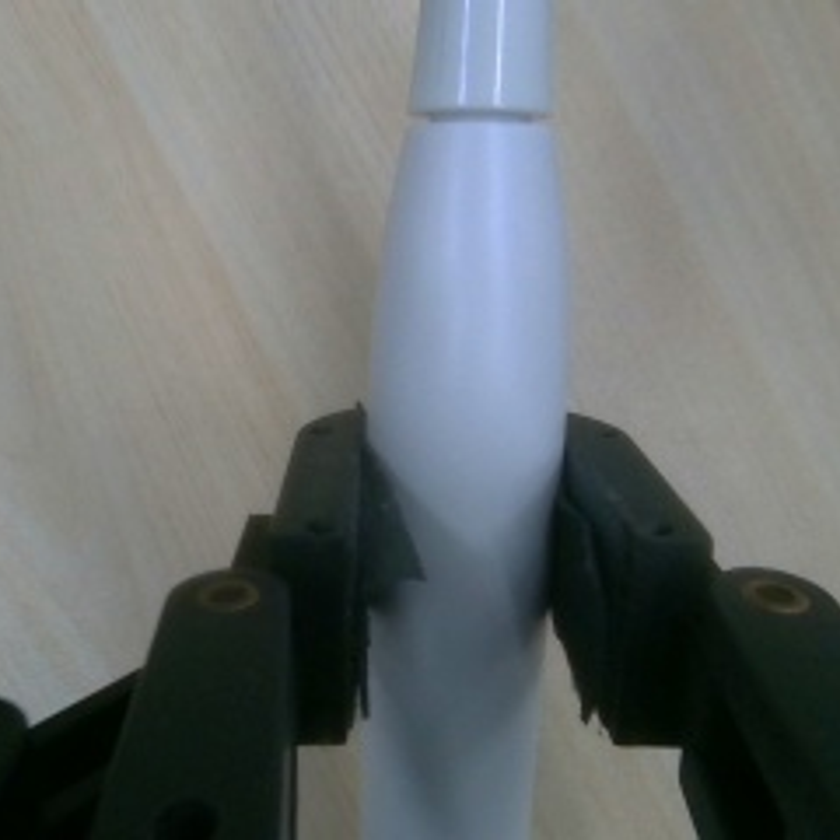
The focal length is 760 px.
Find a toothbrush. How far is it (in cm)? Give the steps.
Location: (463, 404)
Edge pixels: (368, 419), (561, 421)
Span in pixels = sqrt((561 - 368)^2 + (421 - 419)^2) = 193 px
Physical span ≈ 2.2 cm
Distance from the camera = focal length * physical span / span in pixels = 760 * 2.2 / 193 = 8.7 cm
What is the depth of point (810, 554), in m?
0.151
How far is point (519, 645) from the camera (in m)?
0.090
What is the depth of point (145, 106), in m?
0.145
